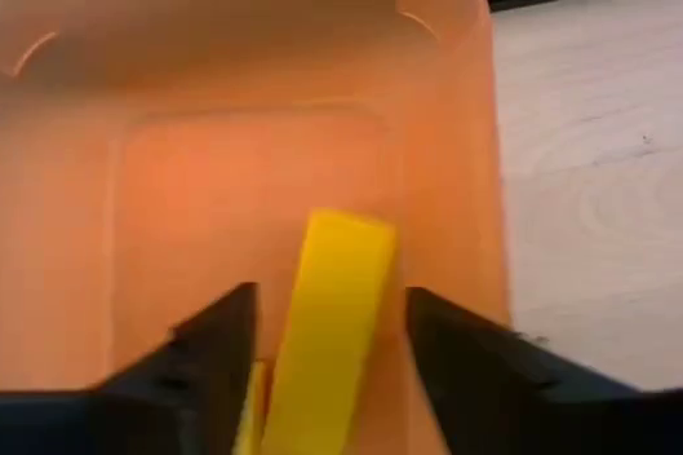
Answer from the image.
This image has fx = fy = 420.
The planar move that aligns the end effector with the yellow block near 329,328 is 0 mm left and 9 mm down.
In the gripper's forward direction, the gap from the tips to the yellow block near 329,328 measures 5 mm.
